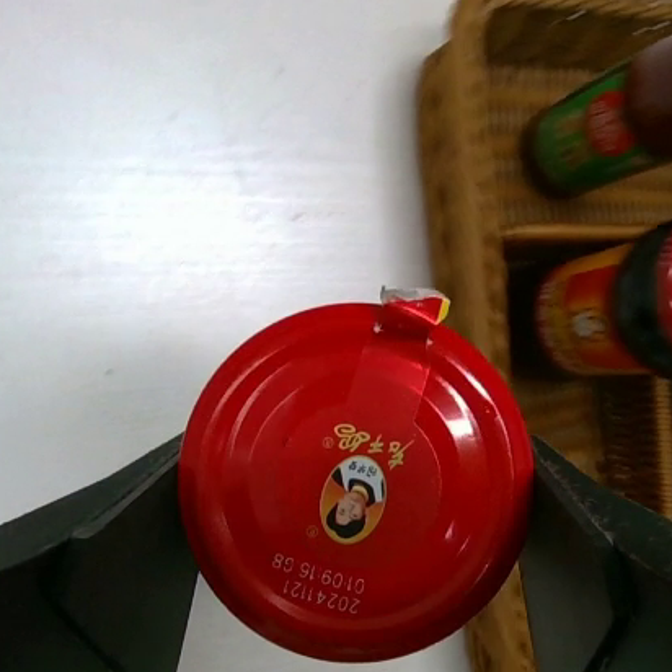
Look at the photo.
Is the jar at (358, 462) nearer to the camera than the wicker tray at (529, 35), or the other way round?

The jar.

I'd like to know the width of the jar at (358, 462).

About 6.3 centimeters.

